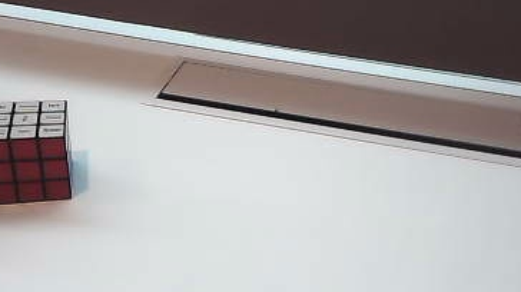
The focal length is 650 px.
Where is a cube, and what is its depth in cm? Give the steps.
Position in the image: (25, 133)
Opposite edges: (23, 101), (29, 200)
Size in pixels = √((29 − 23)² + (200 − 101)²) = 99 px
Actual size ≈ 7.6 cm
Distance = focal length × actual size / size in pixels = 650 × 7.6 / 99 = 49.9 cm
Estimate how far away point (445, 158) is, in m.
0.61
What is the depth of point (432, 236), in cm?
50.5
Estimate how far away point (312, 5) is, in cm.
70.0
